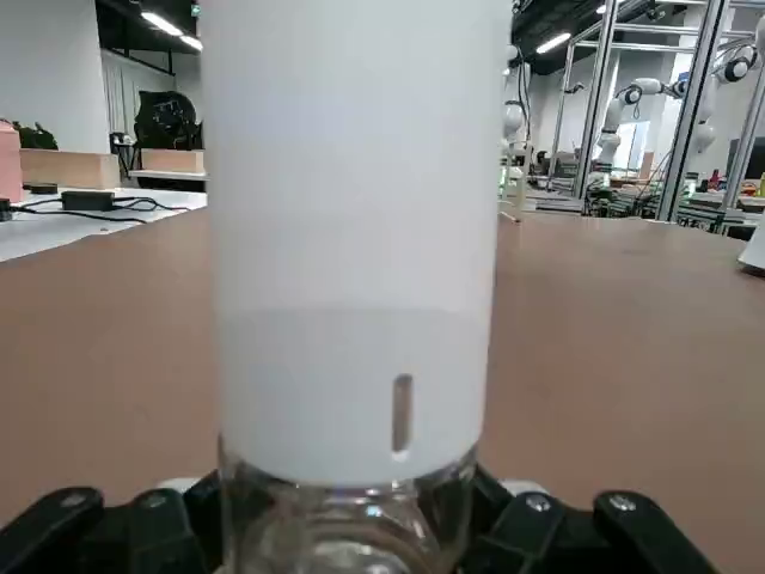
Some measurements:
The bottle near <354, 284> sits 9.0 cm from the gripper's fingertips.
